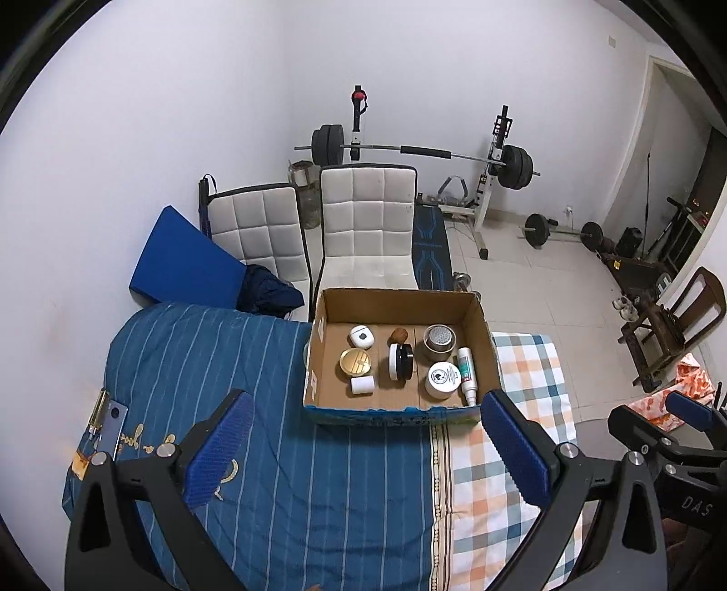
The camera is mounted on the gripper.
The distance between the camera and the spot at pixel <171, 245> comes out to 71.8 cm.
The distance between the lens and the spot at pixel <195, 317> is 63.2 cm.
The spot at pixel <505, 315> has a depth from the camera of 162.1 cm.
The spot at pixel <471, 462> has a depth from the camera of 45.7 cm.
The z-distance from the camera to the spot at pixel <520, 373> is 57.4 cm.
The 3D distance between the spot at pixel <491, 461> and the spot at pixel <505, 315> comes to 135.5 cm.
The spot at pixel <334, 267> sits 124.4 cm from the camera.
